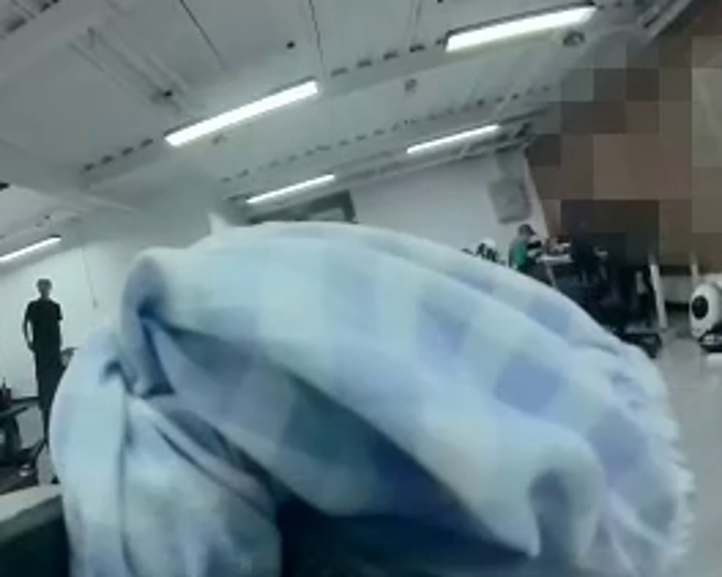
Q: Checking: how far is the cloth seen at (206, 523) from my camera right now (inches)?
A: 2.8 in
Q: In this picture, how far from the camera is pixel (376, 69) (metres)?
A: 3.733 m
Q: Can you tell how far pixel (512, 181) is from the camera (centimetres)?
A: 574.6 cm
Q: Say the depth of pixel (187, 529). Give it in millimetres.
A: 70 mm
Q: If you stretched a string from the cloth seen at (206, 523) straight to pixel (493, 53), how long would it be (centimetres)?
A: 488.0 cm
